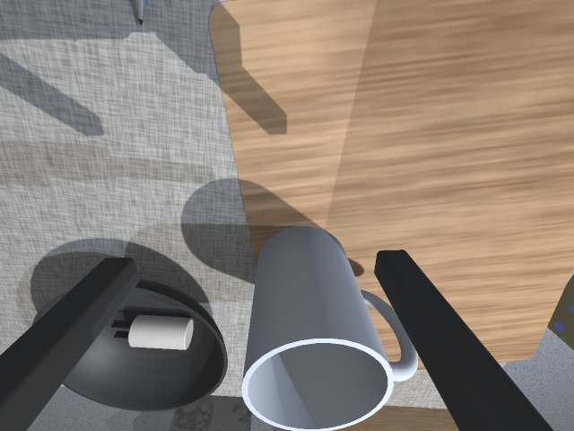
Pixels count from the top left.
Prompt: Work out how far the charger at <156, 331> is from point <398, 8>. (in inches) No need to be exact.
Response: 11 inches.

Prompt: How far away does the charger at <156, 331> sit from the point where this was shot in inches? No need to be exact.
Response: 9 inches.

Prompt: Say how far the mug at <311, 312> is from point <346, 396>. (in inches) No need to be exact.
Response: 3 inches.

